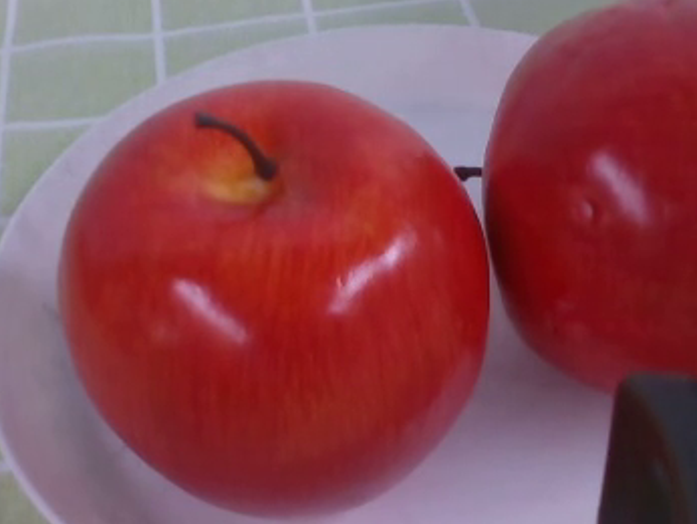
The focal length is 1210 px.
1. Tell me if point x=432, y=85 is farther away than the apples at pixel x=276, y=291. Format: JSON
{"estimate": true}
2. Tell me if point x=208, y=162 is farther away than point x=480, y=389. Format: JSON
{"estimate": false}
3. Tell me if point x=367, y=317 is farther away than point x=647, y=434. Format: JSON
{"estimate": true}
4. Distance of point x=365, y=250 from the lens, in inches? No need to be exact. Format: JSON
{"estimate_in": 8}
5. Depth to point x=627, y=256, please. [inches] No need to be exact. Format: JSON
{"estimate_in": 9}
6. Please estimate how far point x=627, y=256 lies from point x=208, y=162. [inches] No need to be exact. Format: JSON
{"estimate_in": 3}
